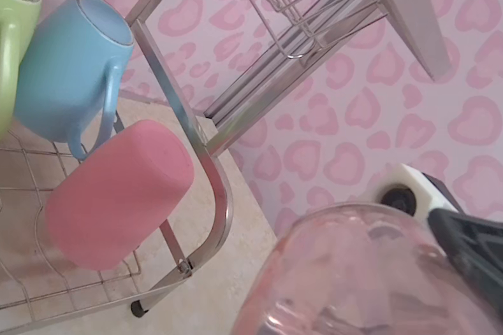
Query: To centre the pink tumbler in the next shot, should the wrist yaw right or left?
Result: left
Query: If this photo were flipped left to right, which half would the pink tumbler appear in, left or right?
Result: right
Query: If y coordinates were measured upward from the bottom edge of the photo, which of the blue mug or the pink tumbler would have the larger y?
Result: the blue mug
